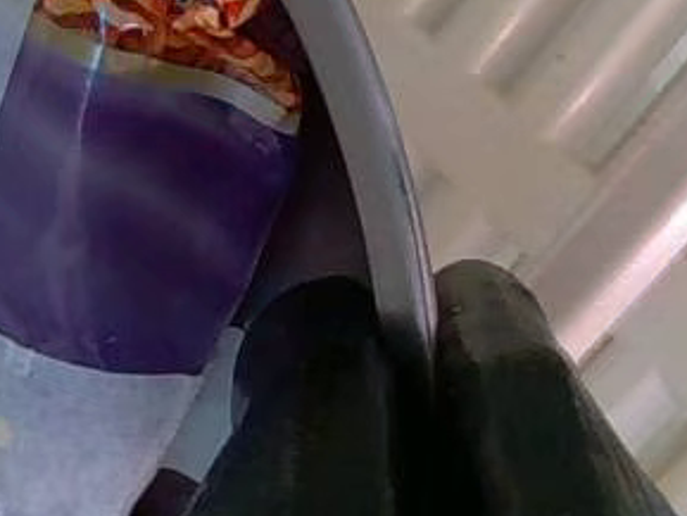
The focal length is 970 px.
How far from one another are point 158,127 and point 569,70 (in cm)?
18.4

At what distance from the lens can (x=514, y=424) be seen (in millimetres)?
68

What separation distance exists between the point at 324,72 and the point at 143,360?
38 mm

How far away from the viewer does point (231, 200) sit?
0.330 ft

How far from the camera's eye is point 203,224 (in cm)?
10.1

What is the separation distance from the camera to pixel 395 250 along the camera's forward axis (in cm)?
8.8

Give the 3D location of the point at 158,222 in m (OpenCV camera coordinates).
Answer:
(-0.019, -0.004, 0.101)

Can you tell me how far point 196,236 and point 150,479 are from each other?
3.1 cm

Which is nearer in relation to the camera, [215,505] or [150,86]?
[215,505]

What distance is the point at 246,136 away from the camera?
9.9cm

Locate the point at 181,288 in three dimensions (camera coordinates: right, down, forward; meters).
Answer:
(-0.017, 0.003, 0.103)

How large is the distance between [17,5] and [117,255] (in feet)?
0.088

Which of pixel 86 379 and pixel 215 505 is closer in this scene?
pixel 215 505

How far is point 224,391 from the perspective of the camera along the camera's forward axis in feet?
0.376

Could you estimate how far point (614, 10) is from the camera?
0.254m

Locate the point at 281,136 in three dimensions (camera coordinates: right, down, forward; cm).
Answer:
(-0.7, -1.3, 10.0)

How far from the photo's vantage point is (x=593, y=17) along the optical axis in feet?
0.846

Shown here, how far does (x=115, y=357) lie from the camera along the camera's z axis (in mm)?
105
